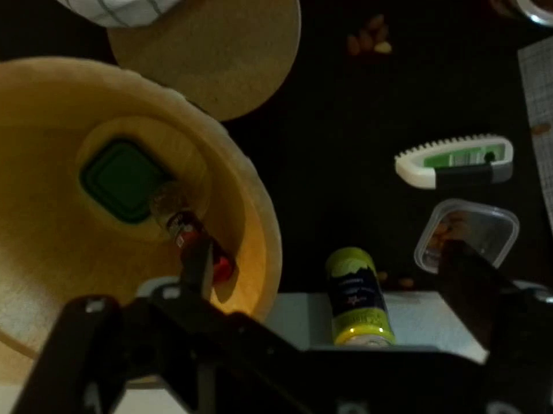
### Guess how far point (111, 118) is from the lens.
422 mm or so.

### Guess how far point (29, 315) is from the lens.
397 mm or so.

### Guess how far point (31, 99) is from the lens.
310 mm or so.

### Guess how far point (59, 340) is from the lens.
91 mm or so.

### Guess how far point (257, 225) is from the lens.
330 mm or so.

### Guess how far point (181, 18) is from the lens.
390 mm or so.

